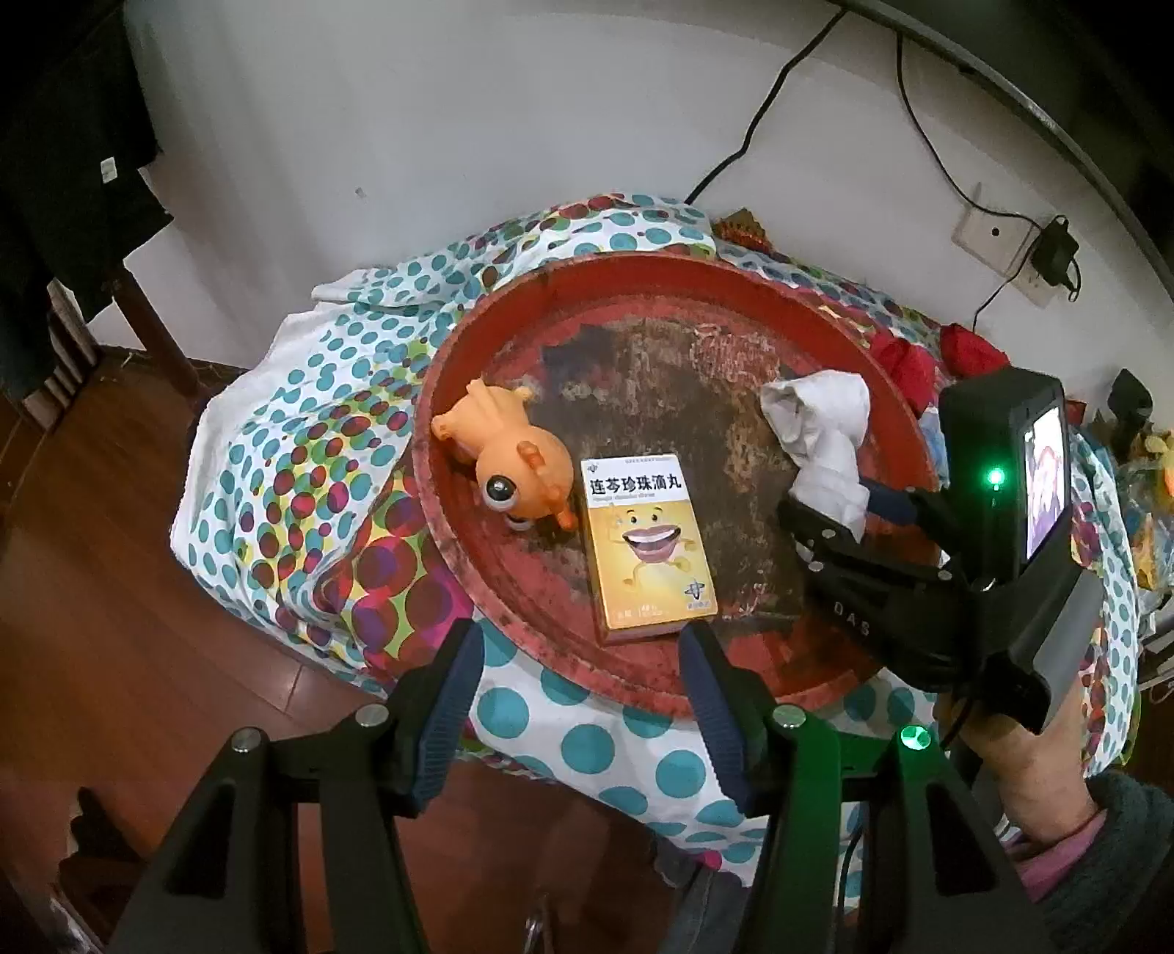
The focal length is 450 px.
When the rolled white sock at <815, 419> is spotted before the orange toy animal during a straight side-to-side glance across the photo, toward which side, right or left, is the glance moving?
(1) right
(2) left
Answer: 2
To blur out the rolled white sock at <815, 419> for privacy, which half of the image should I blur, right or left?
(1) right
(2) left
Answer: 1
